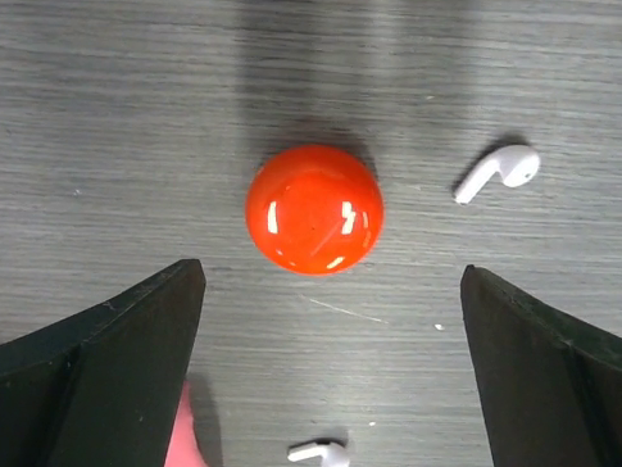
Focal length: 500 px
Tell me if the spot at [234, 368] is beyond 10 cm from the camera.
Yep
Find the depth of the spot at [541, 448]. Roughly is fine.
~9 cm
camera distance: the spot at [249, 173] less than the spot at [317, 288]?
Yep
What is the depth value of the spot at [371, 214]? Roughly is fine.
~17 cm
Say the depth of the spot at [482, 125]. Roughly is fine.
~17 cm
Tell me the distance between the camera and the spot at [532, 114]. Roughly is fine.
~17 cm
Let me check the distance from the spot at [317, 288] to the spot at [234, 368]. Roughly is fine.
~6 cm
How far do you reckon the spot at [371, 214] is from the spot at [541, 448]? Roughly is fine.
~9 cm
